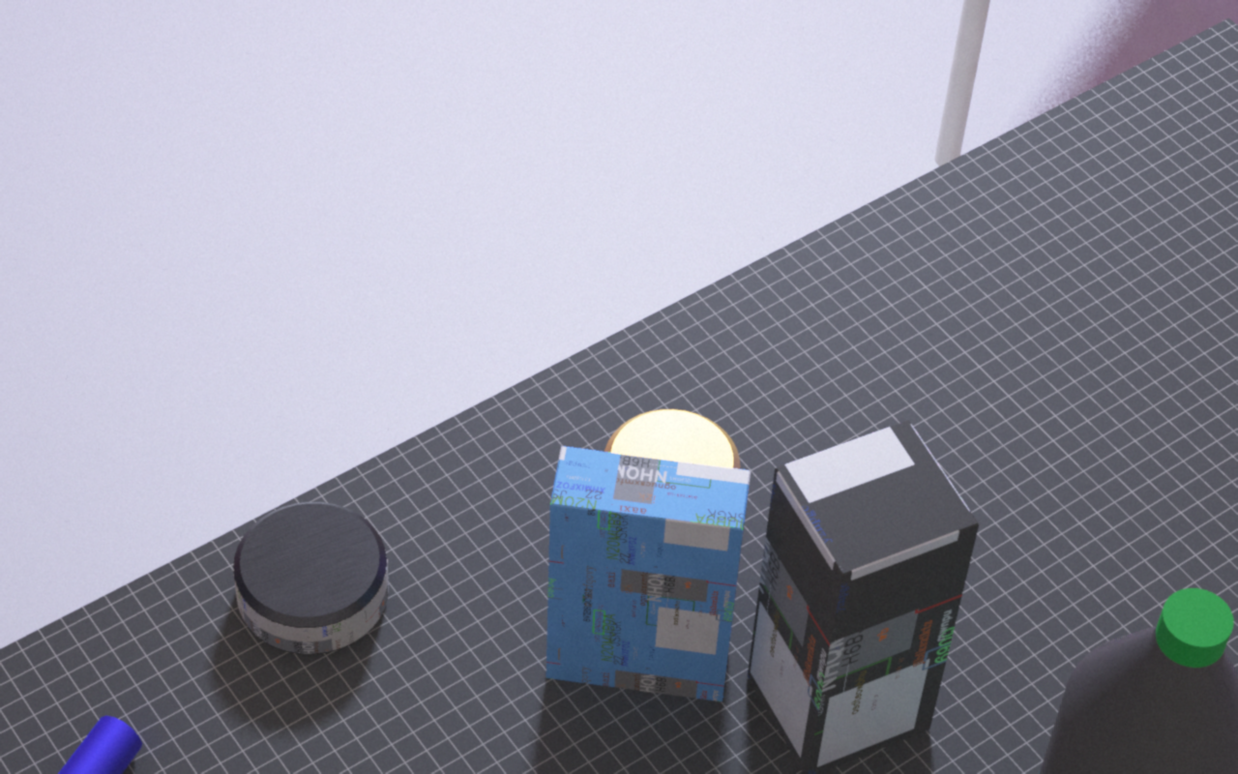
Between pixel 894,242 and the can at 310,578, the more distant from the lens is pixel 894,242.
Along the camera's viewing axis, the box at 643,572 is 4.4 ft out.
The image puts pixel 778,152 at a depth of 9.6 ft.
